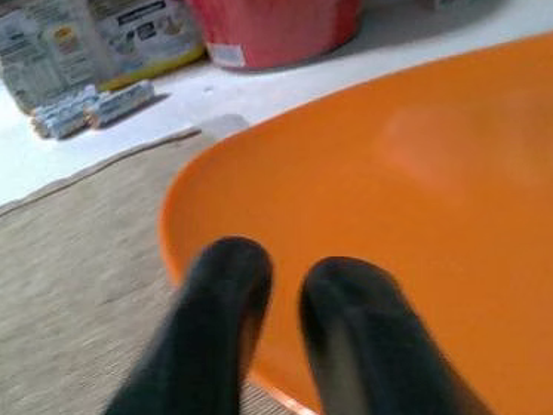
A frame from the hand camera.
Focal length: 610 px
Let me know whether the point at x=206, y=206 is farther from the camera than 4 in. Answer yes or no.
yes

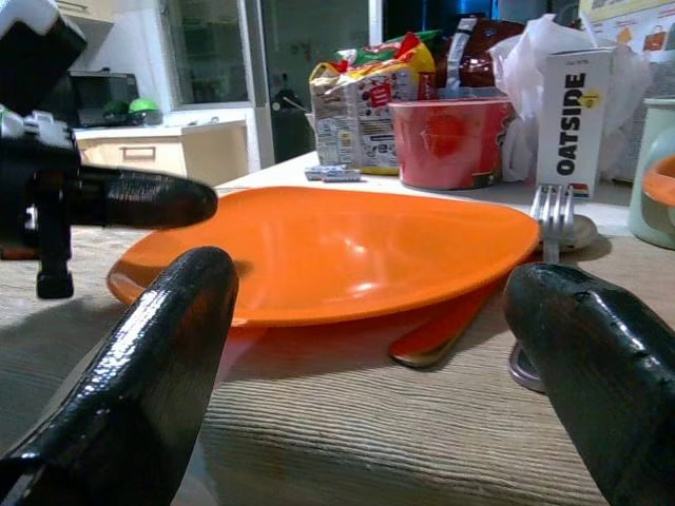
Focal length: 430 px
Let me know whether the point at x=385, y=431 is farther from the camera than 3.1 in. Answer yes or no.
yes

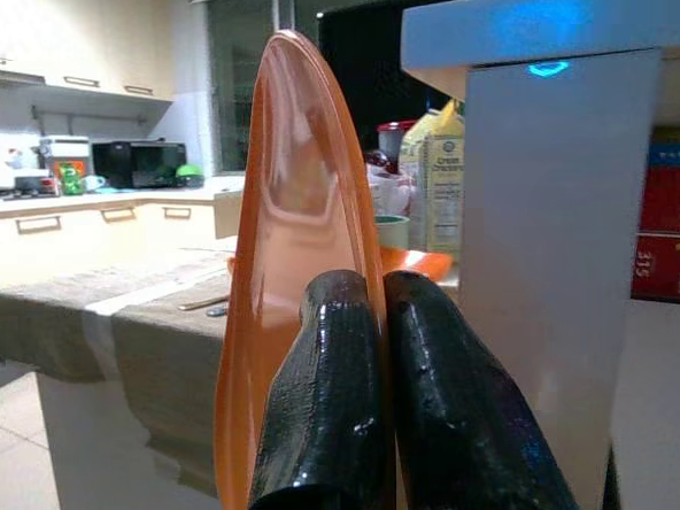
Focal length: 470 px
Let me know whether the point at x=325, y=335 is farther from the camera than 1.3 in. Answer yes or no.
yes

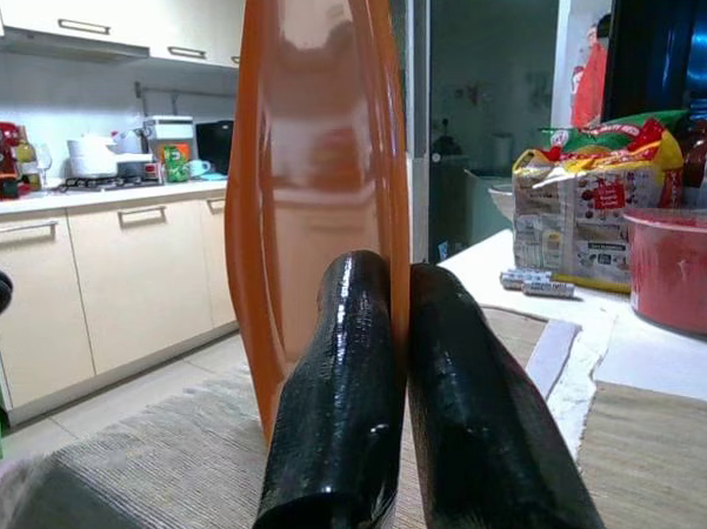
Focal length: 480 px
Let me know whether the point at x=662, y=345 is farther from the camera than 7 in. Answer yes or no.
yes

